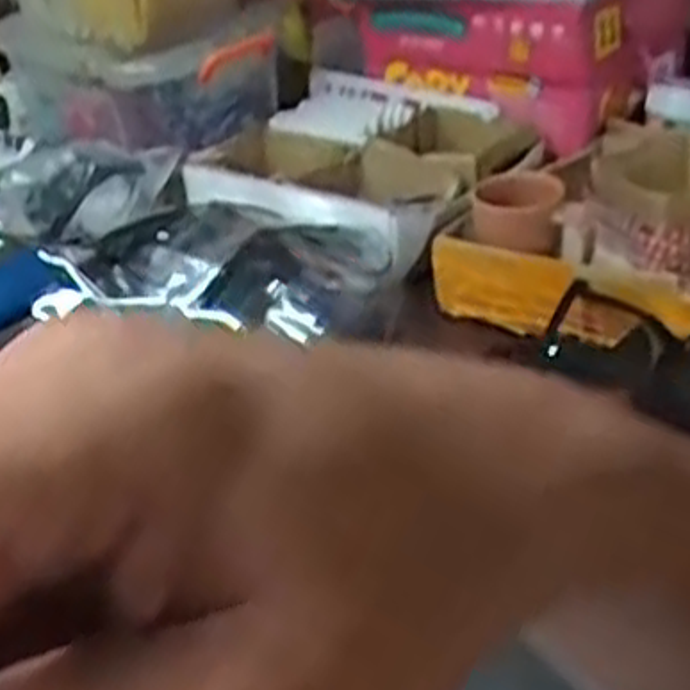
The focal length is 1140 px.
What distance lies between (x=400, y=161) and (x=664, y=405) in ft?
1.38

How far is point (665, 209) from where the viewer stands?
1.04 meters

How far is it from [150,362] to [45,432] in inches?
0.64

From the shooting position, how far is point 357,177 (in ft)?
3.99

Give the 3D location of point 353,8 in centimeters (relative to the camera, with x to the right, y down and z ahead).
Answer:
(1.1, -41.9, 139.3)

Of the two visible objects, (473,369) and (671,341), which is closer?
(473,369)

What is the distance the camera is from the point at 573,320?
949 millimetres

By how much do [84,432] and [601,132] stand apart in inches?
46.30

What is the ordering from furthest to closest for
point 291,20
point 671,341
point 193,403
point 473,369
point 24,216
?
point 291,20 → point 24,216 → point 671,341 → point 473,369 → point 193,403

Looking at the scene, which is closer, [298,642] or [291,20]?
[298,642]

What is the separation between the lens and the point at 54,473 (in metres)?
0.15

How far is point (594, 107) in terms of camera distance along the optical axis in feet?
4.12

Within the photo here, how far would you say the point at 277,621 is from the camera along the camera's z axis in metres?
0.16

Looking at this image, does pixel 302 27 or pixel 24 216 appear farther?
pixel 302 27

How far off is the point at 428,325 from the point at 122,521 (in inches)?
36.10

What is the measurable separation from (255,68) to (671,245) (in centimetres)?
56.7

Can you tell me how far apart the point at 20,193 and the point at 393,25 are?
504 mm

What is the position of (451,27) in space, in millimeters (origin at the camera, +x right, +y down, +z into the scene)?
(124, -367, 1298)

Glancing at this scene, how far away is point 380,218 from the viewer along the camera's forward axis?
104.7cm

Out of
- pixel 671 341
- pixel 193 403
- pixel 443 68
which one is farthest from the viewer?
pixel 443 68

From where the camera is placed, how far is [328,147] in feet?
4.10

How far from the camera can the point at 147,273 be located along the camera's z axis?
1.02m

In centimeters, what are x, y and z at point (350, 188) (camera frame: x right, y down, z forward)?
(0.6, -16.8, 121.2)
